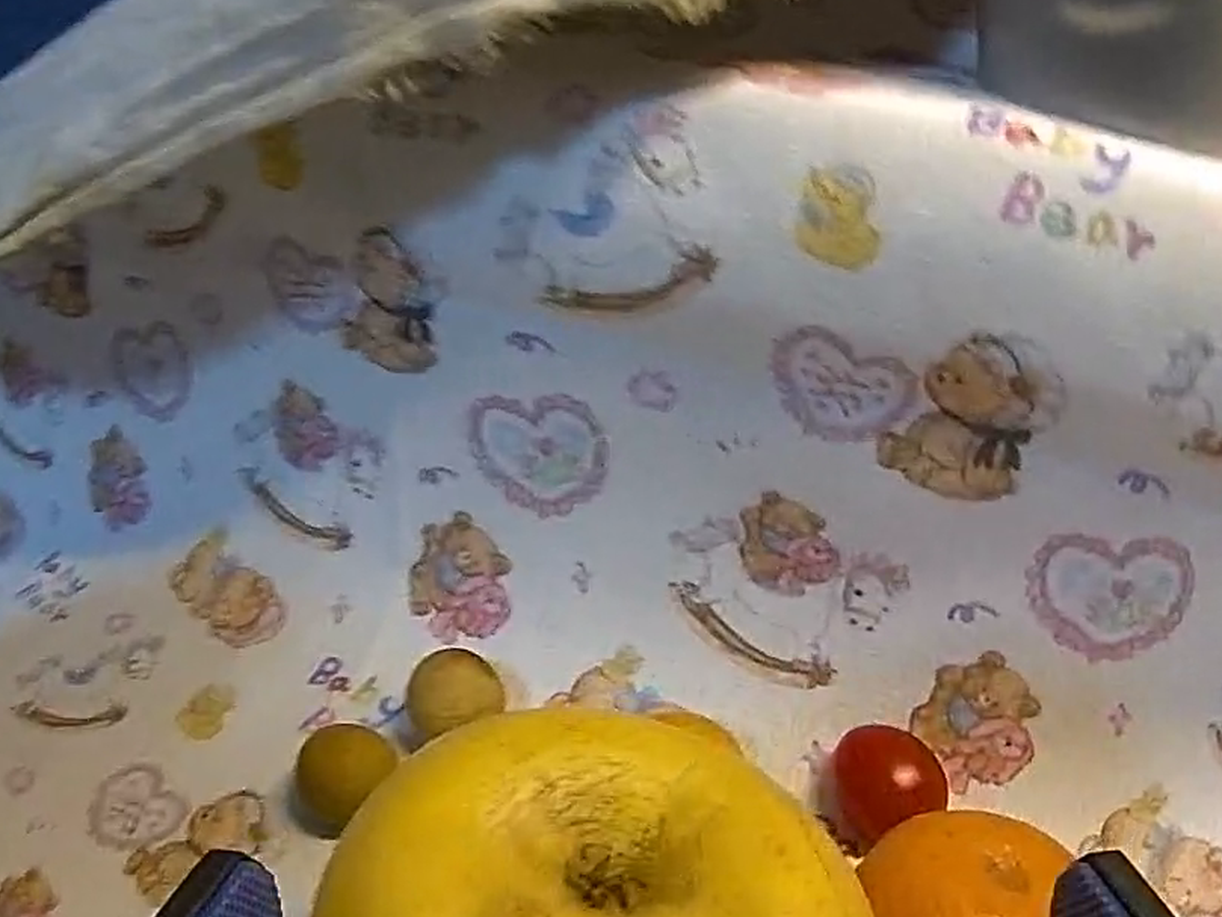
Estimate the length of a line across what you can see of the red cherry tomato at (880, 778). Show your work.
Actual span ≈ 2.4 cm
Opposite edges: (833, 804), (931, 751)
Span in pixels = √((931 - 833)² + (804 - 751)²) = 111 px
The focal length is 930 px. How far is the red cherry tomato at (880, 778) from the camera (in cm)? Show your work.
Depth = focal length × actual span / span in pixels = 930 × 2.4 / 111 = 20.1 cm
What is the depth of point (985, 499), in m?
0.179
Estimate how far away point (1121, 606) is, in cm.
17.9
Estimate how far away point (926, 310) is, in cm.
15.9
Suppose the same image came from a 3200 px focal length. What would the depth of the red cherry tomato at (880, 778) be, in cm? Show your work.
Depth = focal length × actual span / span in pixels = 3200 × 2.4 / 111 = 69.2 cm
